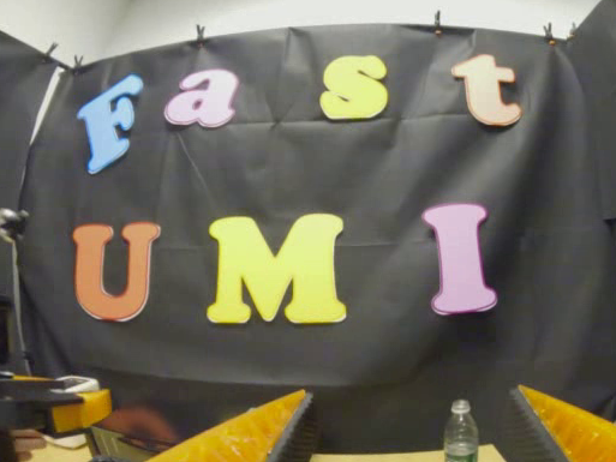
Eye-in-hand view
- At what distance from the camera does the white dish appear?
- I can't find the white dish in this picture.
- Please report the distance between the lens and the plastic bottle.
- roughly 58.4 centimeters
